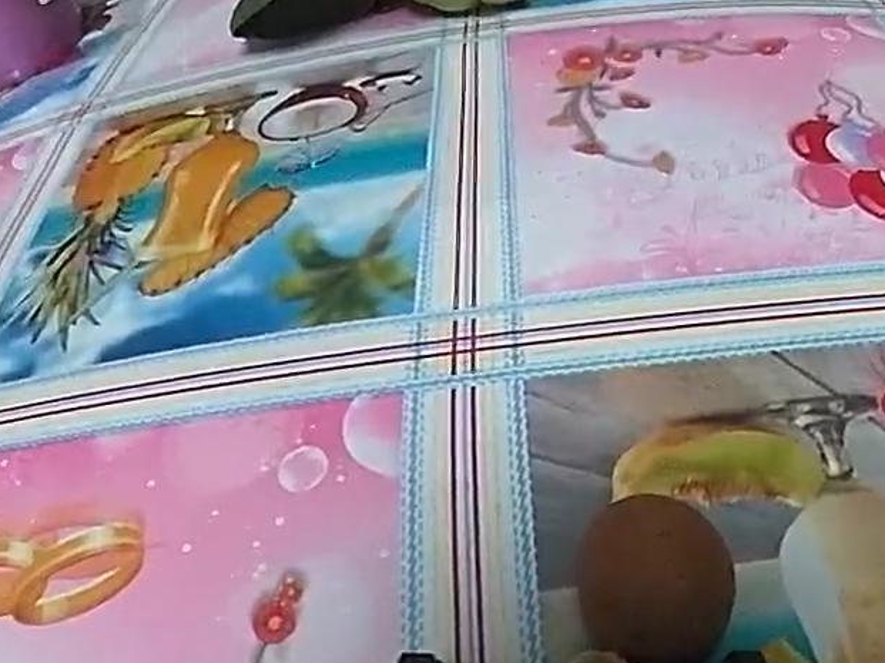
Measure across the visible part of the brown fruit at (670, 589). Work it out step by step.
True size ≈ 2.4 cm
Edges: (578, 559), (731, 610)
Size in pixels = √((731 − 578)² + (610 − 559)²) = 161 px
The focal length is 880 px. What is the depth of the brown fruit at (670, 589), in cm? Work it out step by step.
Depth = focal length × true size ÷ size in pixels = 880 × 2.4 ÷ 161 = 13.1 cm
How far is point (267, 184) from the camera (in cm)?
21.8
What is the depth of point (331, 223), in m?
0.20
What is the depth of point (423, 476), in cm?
15.5
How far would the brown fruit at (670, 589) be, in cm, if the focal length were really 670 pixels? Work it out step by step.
Depth = focal length × true size ÷ size in pixels = 670 × 2.4 ÷ 161 = 10.0 cm
